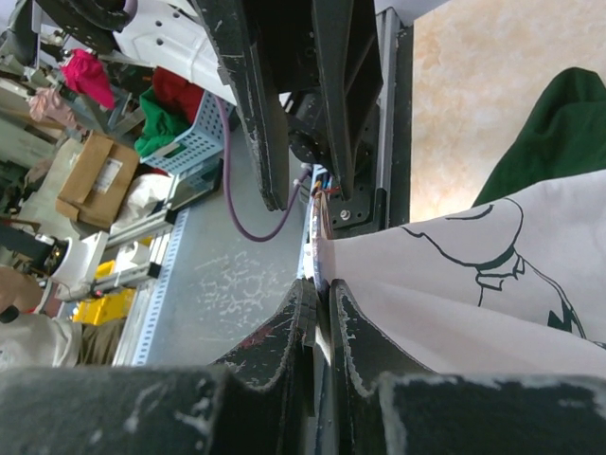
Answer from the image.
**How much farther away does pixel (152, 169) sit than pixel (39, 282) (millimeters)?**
541 mm

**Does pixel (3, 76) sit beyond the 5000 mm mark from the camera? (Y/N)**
N

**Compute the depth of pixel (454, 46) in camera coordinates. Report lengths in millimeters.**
545 mm

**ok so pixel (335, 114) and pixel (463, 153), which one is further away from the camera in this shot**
Pixel (463, 153)

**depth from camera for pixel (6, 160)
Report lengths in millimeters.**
5656 mm

